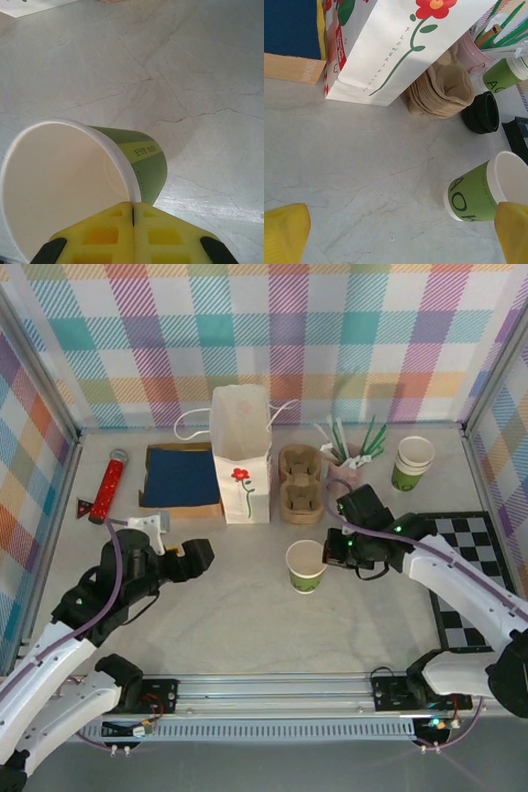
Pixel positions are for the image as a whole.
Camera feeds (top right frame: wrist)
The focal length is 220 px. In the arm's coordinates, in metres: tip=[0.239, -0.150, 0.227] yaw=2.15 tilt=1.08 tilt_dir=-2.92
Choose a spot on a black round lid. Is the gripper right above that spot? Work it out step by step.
Black round lid: at (481, 112)
Where the gripper would land: (299, 240)
Error right in the picture ≈ 0.298 m
Error up in the picture ≈ 0.246 m
Picture right, in the arm's axes = (cos(yaw), sin(yaw)) = (cos(2.15), sin(2.15)) = (-0.547, 0.837)
Picture up, in the arm's axes = (-sin(yaw), cos(yaw)) = (-0.837, -0.547)
Move = error right × picture right + error up × picture up = 0.298 × (-0.547, 0.837) + 0.246 × (-0.837, -0.547) = (-0.369, 0.115) m
Goal = tip + move = (0.239, -0.150) + (-0.369, 0.115) = (-0.130, -0.035) m
Distance to move = √((-0.369)² + 0.115²) = 0.387 m
Lined up (within 0.02 m)? 0.387 ≥ 0.02, so no
